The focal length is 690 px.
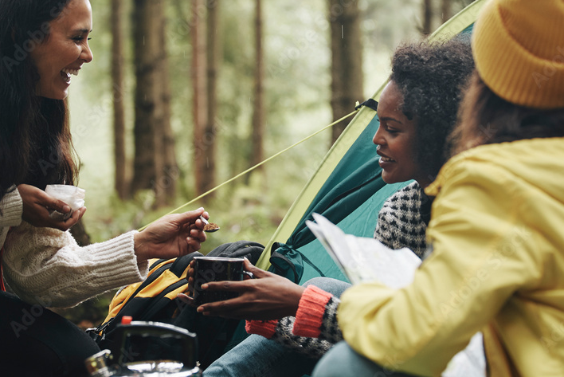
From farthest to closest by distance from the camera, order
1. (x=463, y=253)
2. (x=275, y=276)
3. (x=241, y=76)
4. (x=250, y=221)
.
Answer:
1. (x=241, y=76)
2. (x=250, y=221)
3. (x=275, y=276)
4. (x=463, y=253)

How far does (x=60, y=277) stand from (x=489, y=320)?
150 centimetres

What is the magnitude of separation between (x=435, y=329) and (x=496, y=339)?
270mm

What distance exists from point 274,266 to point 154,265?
21.6 inches

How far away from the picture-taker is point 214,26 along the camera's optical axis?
444 inches

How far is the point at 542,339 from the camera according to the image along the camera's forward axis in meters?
1.40

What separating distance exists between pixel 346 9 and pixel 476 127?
17.6 ft

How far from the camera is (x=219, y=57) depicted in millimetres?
12544

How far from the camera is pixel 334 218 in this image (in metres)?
3.07

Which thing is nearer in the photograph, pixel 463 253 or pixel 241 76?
pixel 463 253

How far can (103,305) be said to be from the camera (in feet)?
12.4

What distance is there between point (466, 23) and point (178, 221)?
161 cm

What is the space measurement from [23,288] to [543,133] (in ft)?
5.75

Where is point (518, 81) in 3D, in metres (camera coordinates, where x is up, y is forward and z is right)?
(0.23, 1.53, 0.52)

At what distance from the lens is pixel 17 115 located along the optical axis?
215 centimetres

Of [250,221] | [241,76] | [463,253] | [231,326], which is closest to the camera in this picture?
[463,253]

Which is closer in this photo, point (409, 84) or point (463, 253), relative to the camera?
point (463, 253)

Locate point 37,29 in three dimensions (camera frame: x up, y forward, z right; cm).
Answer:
(52, 222, -80)

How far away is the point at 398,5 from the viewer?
67.8 feet

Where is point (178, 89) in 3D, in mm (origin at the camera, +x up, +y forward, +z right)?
(1987, 13774, -2075)

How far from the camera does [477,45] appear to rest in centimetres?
162

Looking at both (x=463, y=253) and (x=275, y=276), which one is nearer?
(x=463, y=253)

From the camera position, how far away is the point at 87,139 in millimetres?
21172
